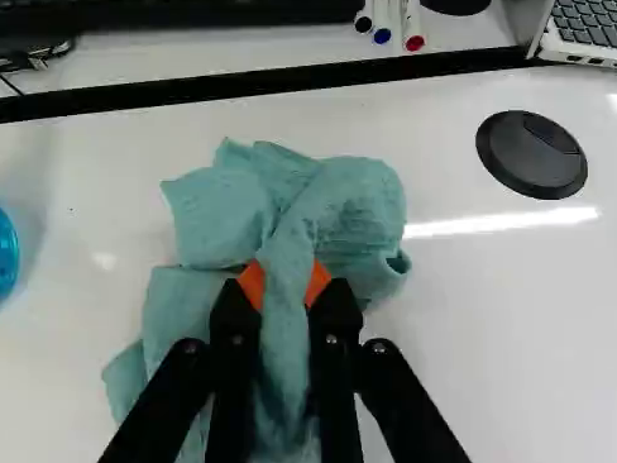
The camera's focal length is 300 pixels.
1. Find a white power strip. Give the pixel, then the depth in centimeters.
Not in this picture
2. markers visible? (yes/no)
Yes
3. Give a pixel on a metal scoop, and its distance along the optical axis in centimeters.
Not in the image
